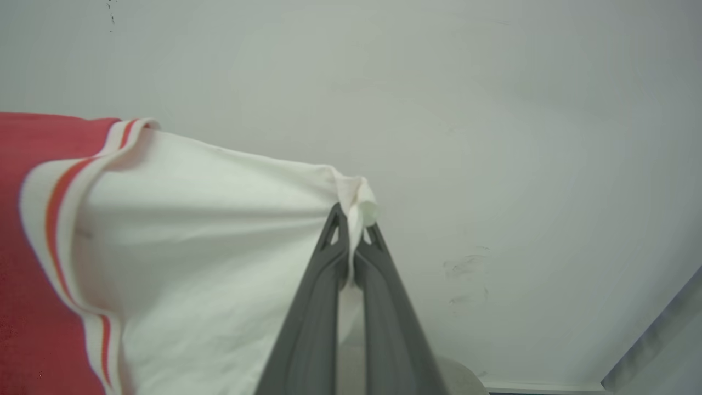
Q: Depth reading at the spot at (x=141, y=69) in mm? Roughly is fine. Digits only.
A: 405
Q: Which object, the spot at (x=593, y=137) or the spot at (x=578, y=346), has more distance to the camera?
A: spot at (x=578, y=346)
Q: How far does the spot at (x=588, y=357) lie from the point of view of this shot in mm? Roughly is fine. Digits only.
A: 688
